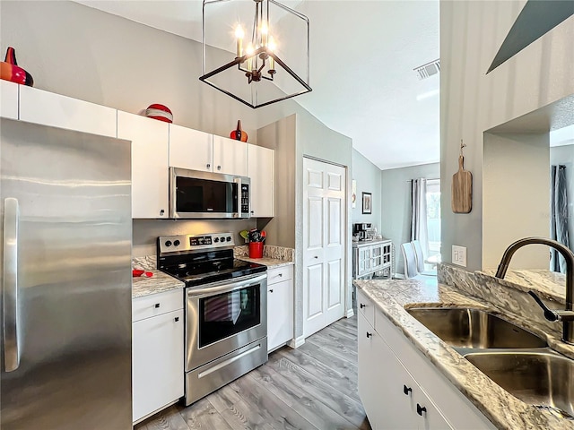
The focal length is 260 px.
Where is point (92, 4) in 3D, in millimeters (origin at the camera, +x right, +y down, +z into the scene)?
(-1562, -1692, 2119)

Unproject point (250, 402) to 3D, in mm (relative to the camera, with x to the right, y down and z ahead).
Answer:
(-280, 1450, 2033)

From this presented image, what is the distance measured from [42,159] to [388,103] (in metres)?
3.65

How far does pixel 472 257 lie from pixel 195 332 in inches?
78.7

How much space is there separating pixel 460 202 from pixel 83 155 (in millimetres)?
2199

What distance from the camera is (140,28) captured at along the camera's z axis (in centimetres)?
240

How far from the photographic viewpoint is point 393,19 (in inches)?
91.9

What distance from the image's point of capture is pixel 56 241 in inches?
50.7

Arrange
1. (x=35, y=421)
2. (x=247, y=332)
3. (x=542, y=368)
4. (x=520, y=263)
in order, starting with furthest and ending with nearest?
(x=247, y=332)
(x=520, y=263)
(x=35, y=421)
(x=542, y=368)

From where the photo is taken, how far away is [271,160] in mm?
3020

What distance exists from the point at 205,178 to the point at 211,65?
146 cm

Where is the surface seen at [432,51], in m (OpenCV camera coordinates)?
(1.46, -1.64, 2.64)

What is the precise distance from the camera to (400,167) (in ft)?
19.1

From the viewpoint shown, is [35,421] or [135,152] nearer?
[35,421]

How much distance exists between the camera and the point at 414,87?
321 cm

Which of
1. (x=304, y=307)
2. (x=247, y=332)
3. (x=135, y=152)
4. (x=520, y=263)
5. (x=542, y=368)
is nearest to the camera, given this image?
(x=542, y=368)

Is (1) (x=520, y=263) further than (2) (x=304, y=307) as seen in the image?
No

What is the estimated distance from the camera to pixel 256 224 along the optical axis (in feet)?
10.6

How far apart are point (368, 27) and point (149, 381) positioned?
3406 millimetres

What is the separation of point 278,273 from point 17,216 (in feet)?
6.56

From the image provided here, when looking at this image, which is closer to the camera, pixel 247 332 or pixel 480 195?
pixel 480 195

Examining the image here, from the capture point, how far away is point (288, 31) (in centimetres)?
265

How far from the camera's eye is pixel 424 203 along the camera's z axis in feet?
17.7
